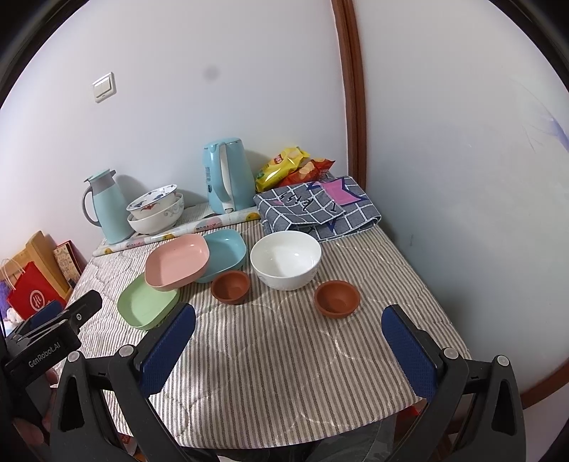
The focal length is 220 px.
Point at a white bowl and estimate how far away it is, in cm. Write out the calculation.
Pixel: (285, 258)
Edge pixels: (250, 260), (319, 260)
Apparent size = 319 − 250 = 69 px
Actual size ≈ 11.9 cm
Distance from the camera = focal length × actual size ÷ apparent size = 220 × 11.9 ÷ 69 = 37.9 cm
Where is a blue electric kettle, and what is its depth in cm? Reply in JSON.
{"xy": [230, 180], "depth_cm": 54.3}
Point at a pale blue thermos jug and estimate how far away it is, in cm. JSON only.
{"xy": [109, 204], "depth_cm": 51.0}
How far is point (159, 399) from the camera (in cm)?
22.1
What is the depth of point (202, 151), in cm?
62.4
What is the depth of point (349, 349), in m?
0.279
